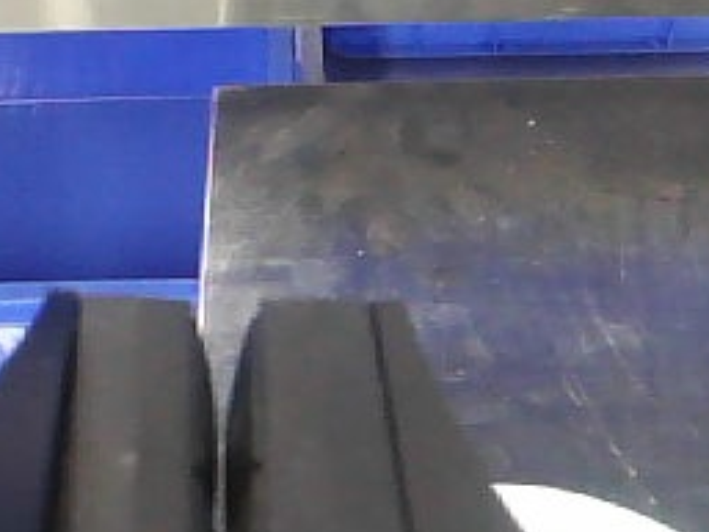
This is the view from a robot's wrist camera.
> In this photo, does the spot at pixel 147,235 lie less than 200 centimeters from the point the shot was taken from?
yes
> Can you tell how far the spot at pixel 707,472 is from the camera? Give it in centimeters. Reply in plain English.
Estimated at 44.9 centimeters.
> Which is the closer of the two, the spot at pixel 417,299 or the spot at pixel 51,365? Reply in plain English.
The spot at pixel 51,365 is nearer.
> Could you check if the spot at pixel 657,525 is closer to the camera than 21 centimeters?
no
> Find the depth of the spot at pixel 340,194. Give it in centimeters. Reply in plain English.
Looks like 51.3 centimeters.
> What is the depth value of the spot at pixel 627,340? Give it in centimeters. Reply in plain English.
The camera is 47.6 centimeters from the spot at pixel 627,340.
